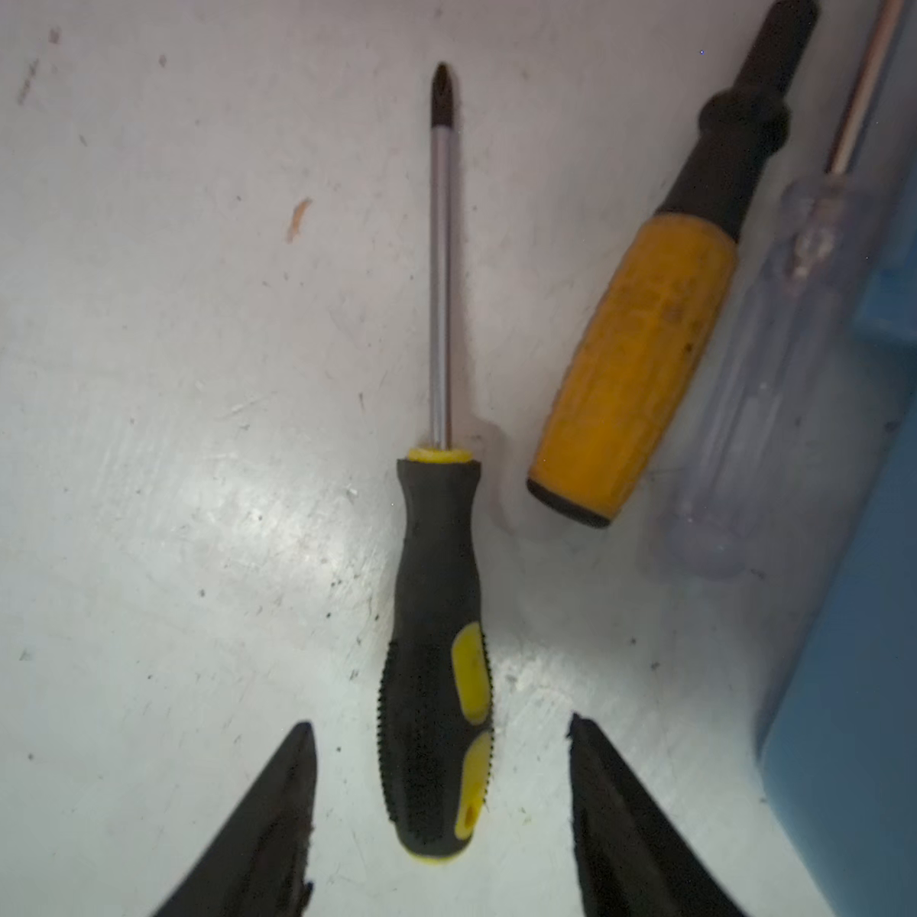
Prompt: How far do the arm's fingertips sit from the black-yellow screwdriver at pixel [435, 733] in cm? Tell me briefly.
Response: Around 1 cm, I'd say.

